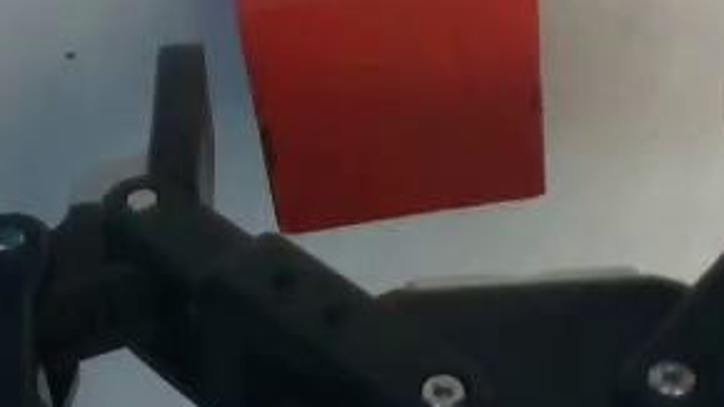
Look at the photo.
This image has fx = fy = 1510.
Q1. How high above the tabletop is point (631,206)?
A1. 0 mm

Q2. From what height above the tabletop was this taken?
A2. 263 mm

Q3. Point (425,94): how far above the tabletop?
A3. 52 mm

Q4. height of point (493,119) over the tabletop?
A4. 52 mm

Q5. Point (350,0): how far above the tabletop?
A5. 50 mm

